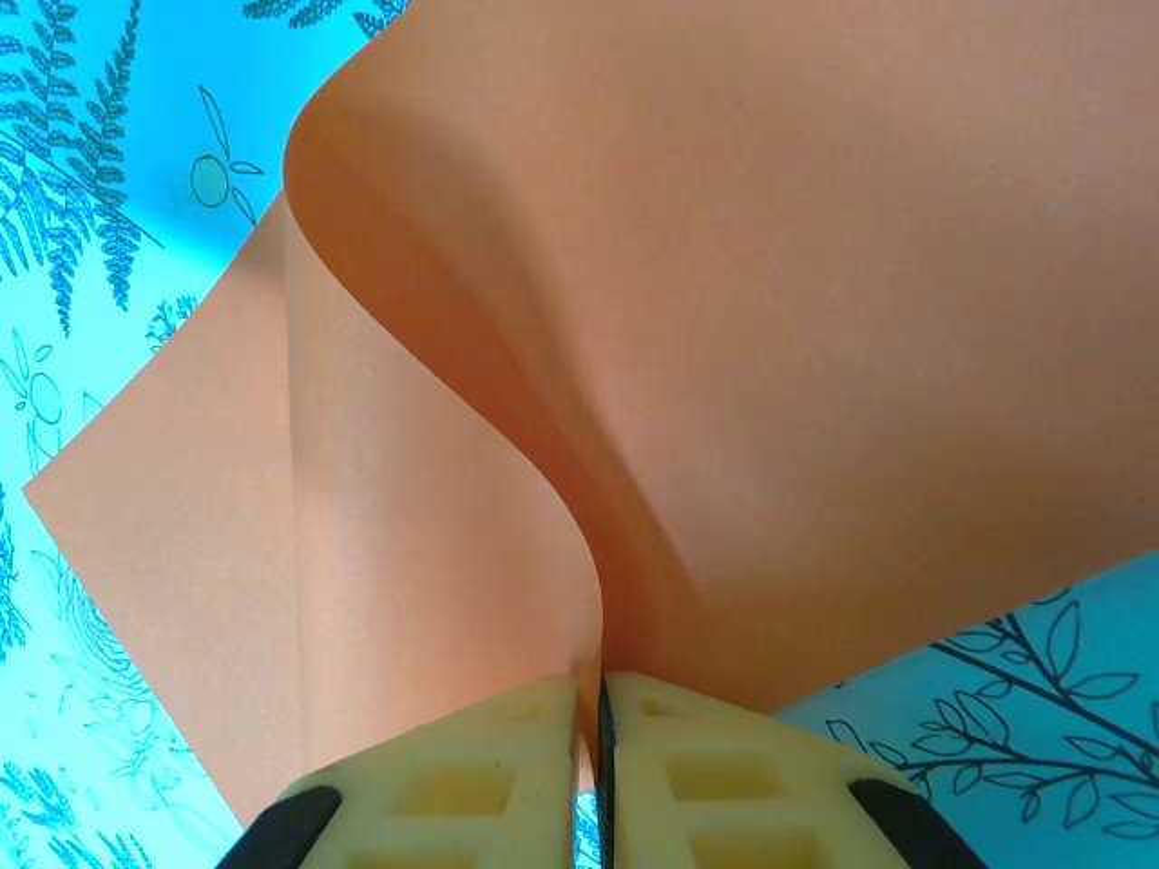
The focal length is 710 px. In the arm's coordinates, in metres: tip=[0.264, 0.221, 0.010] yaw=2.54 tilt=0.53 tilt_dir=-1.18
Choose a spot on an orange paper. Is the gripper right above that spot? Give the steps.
Orange paper: pixel (737, 312)
Where the gripper would land: (598, 698)
Error right in the picture ≈ 0.018 m
Error up in the picture ≈ 0.050 m
Picture right, in the arm's axes = (cos(yaw), sin(yaw)) = (cos(2.54), sin(2.54)) = (-0.824, 0.566)
Picture up, in the arm's axes = (-sin(yaw), cos(yaw)) = (-0.566, -0.824)
Move = error right · picture right + error up · picture up = 0.018 · (-0.824, 0.566) + 0.050 · (-0.566, -0.824) = (-0.043, -0.031) m
Target = tip + move = (0.264, 0.221) + (-0.043, -0.031) = (0.221, 0.190) m
Length of the move = √((-0.043)² + (-0.031)²) = 0.053 m
Lined up (within 0.02 m)? 0.053 ≥ 0.02, so no
